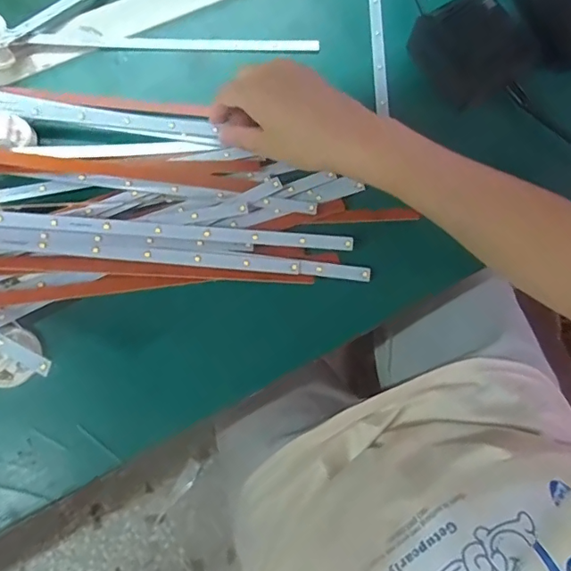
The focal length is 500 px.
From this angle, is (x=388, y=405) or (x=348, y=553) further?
(x=388, y=405)

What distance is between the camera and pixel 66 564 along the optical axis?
1.003m

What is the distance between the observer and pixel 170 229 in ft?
1.149

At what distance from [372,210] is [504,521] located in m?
0.234

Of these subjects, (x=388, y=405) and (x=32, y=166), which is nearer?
(x=32, y=166)

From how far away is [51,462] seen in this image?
13.63 inches

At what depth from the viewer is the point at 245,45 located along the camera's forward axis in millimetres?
401

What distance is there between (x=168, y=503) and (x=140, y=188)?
2.769 feet

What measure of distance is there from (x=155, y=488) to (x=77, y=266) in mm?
822

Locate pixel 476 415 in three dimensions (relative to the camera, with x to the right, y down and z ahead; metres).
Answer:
(0.171, 0.113, 0.454)

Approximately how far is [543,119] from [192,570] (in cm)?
99.0

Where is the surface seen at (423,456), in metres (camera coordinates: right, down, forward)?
(0.113, 0.136, 0.420)

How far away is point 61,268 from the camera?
1.102 ft

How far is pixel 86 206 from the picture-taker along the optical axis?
35.2 cm

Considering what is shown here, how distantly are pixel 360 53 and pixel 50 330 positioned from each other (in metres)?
0.321

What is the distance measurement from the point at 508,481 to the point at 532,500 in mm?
18

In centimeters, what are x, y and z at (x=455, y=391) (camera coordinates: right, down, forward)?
(15.7, 9.5, 46.9)

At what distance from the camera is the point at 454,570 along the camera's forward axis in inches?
13.54

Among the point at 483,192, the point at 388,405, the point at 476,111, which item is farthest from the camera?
the point at 388,405

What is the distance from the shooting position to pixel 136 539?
40.01 inches

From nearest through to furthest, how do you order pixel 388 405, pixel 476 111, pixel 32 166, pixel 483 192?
pixel 483 192, pixel 32 166, pixel 476 111, pixel 388 405

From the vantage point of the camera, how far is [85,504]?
1.019m

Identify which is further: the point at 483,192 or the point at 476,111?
the point at 476,111
